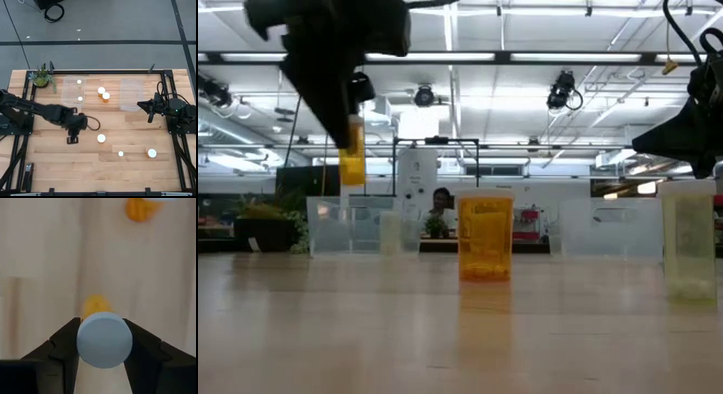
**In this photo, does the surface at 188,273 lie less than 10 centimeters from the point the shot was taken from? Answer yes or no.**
no

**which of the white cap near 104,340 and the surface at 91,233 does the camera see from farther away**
the surface at 91,233

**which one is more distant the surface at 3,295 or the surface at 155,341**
the surface at 3,295

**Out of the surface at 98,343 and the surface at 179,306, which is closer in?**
the surface at 98,343

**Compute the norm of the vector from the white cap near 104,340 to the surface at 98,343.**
0.3 centimeters

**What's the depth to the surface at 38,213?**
21.0 centimeters

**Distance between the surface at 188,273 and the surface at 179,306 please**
4.1 centimeters

